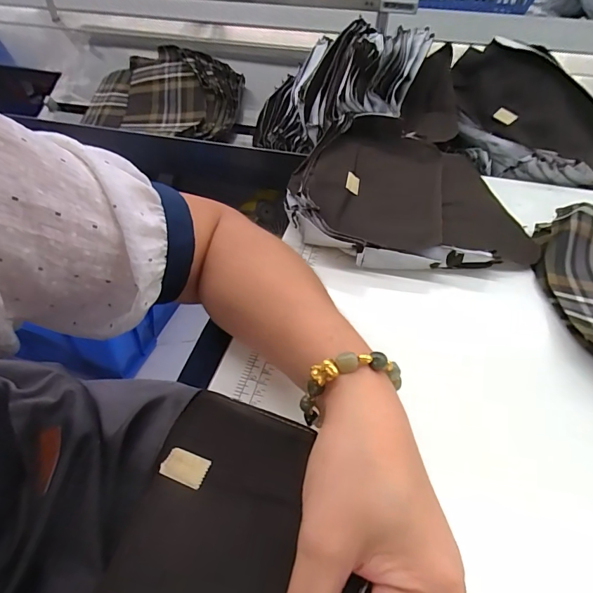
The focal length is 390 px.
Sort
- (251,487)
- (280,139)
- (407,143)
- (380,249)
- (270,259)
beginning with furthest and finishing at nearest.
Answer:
(280,139) → (407,143) → (380,249) → (270,259) → (251,487)

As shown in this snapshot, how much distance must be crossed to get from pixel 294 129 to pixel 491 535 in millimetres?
582

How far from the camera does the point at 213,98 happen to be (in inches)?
29.81

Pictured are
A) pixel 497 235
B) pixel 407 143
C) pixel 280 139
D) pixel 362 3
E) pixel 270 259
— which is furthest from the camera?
pixel 362 3

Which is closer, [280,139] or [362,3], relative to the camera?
[280,139]

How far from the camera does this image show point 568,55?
2.446 ft

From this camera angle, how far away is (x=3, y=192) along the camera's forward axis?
0.212 meters

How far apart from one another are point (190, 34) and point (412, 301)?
0.823 m

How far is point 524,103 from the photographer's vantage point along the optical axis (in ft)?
1.873

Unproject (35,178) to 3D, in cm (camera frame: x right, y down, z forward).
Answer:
(-15.0, -6.8, 22.4)

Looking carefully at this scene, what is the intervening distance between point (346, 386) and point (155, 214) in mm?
187

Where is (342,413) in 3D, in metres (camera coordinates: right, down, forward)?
(0.023, 0.058, 0.193)

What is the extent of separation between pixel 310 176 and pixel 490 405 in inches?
13.08

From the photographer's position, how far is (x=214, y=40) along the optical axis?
0.867 meters

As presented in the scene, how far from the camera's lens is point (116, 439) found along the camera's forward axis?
41.4 cm

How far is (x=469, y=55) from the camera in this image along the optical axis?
2.045 feet

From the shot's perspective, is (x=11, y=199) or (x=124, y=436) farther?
(x=124, y=436)

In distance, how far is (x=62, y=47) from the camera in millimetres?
895

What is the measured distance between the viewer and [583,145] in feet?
1.797

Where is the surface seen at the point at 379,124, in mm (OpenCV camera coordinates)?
(116, -240, 545)

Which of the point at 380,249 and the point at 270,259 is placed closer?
the point at 270,259

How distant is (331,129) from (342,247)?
22.5cm

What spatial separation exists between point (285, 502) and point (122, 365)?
54.7 centimetres
